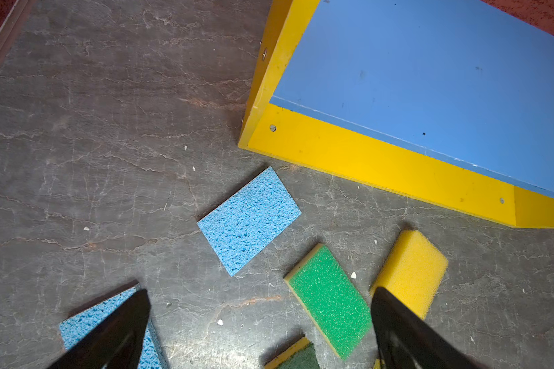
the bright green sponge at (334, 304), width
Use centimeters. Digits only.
6.9
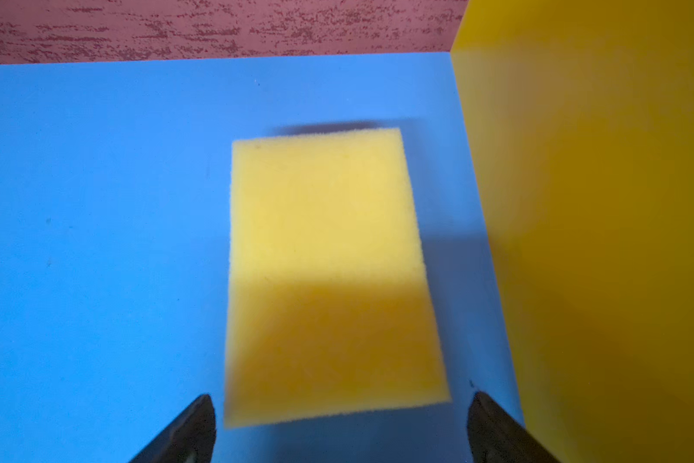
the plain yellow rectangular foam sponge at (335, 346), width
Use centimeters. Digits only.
6.8
